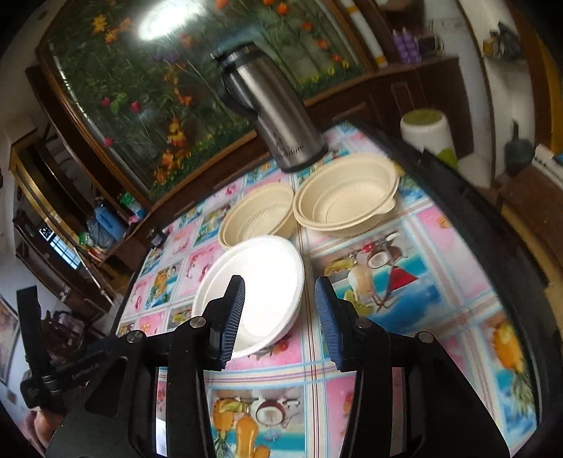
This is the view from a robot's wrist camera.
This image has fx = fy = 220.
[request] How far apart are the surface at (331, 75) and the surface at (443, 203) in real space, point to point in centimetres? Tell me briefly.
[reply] Close to 116.0 cm.
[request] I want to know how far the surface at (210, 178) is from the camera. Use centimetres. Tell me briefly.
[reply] It's about 130.4 cm away.
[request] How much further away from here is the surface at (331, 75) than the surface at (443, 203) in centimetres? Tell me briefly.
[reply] That's about 78.1 cm.
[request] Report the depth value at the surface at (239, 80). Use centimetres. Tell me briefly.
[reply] Its depth is about 32.8 cm.
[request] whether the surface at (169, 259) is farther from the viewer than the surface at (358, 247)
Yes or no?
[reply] yes
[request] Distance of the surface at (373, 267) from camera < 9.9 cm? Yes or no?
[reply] no
